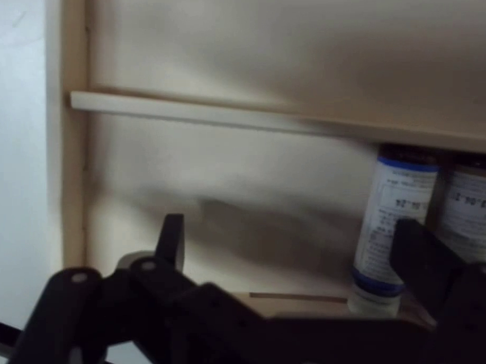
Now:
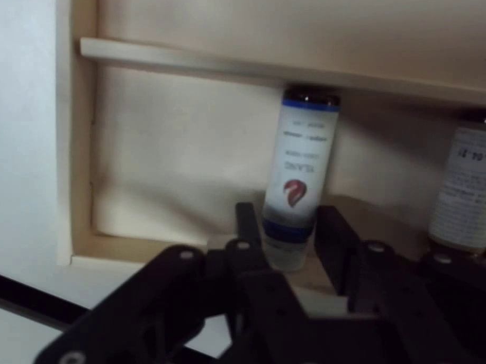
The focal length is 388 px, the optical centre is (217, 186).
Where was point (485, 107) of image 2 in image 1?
[476, 152]
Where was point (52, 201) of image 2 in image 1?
[45, 245]
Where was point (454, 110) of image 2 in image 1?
[446, 153]
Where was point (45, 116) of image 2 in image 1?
[37, 162]
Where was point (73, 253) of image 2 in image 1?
hidden
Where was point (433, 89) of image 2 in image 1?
[423, 136]
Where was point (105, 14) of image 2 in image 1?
[96, 62]
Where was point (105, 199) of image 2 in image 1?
[98, 243]
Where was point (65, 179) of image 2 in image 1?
[56, 229]
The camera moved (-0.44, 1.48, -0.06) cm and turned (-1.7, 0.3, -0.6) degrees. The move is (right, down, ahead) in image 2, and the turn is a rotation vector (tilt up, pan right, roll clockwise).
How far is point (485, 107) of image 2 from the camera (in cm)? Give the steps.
Match in image 1: (476, 152)
Lens distortion: small
With the camera's turn undone = (476, 152) rotated by (1.7, -0.3, 0.6) degrees = (474, 143)
Shift in y = 143 - 107 = 36 px
Pixels from centre = 143 - 186 = -43 px
Depth = (focal length * move down - pixels from centre * move ahead) / shift = (388 * 1.48 - (-43) * (-0.06)) / 36 = (574.24 - 2.58) / 36 = 571.66 / 36 = 15.9 cm
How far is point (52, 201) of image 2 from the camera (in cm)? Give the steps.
Match in image 1: (45, 245)
Lens distortion: small
With the camera's turn undone = (45, 245) rotated by (1.7, -0.3, 0.6) degrees = (43, 232)
Shift in y = 232 - 201 = 31 px
Pixels from centre = 232 - 186 = 46 px
Depth = (focal length * move down - pixels from centre * move ahead) / shift = (388 * 1.48 - 46 * (-0.06)) / 31 = (574.24 - (-2.76)) / 31 = 577 / 31 = 18.6 cm
